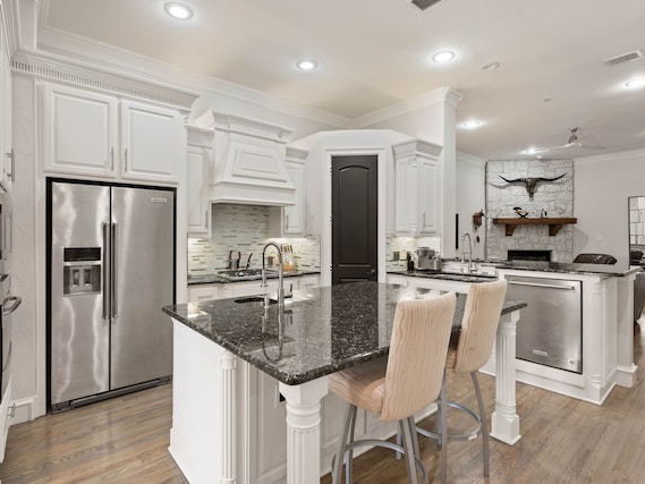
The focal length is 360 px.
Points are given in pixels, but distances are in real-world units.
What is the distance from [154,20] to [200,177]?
4.49 ft

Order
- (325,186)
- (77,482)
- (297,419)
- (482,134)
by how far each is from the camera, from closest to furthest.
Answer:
(297,419)
(77,482)
(325,186)
(482,134)

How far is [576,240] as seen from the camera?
319 inches

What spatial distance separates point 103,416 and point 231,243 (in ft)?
7.27

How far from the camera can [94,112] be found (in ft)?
8.78

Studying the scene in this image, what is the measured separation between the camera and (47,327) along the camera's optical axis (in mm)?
2538

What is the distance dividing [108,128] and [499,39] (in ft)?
11.5

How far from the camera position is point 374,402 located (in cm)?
138

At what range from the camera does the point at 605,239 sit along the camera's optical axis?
25.6ft

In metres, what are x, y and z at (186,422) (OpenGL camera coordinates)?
(-0.73, -0.96, -1.89)

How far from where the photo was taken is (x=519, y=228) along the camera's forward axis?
8.45 meters

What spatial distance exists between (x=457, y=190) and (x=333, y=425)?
6818 millimetres

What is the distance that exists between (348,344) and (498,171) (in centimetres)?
856

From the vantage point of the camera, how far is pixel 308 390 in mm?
1130

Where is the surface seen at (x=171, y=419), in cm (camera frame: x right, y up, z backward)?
(-107, -126, -250)

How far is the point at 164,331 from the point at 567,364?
3.45 metres

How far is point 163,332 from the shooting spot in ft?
9.92

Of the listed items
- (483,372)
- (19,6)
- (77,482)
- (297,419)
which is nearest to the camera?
(297,419)

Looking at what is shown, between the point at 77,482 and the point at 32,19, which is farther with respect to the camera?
the point at 32,19

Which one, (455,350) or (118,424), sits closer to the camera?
(455,350)

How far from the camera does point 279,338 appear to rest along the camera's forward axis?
4.73ft

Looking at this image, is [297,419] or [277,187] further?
[277,187]

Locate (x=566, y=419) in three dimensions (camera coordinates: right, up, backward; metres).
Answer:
(1.76, -1.29, -2.60)
